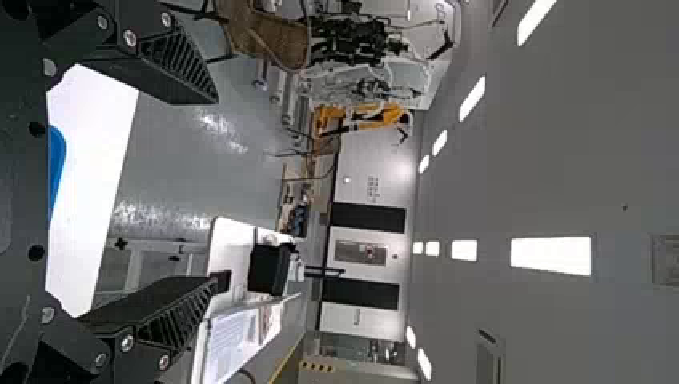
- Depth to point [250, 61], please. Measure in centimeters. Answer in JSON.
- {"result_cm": 310.8}
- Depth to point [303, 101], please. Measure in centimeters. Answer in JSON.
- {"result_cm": 530.8}
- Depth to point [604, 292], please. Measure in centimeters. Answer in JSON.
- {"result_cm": 218.6}
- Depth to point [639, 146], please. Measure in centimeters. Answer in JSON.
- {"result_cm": 201.3}
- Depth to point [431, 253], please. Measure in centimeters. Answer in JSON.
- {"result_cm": 741.8}
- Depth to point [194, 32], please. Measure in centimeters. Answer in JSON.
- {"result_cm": 216.1}
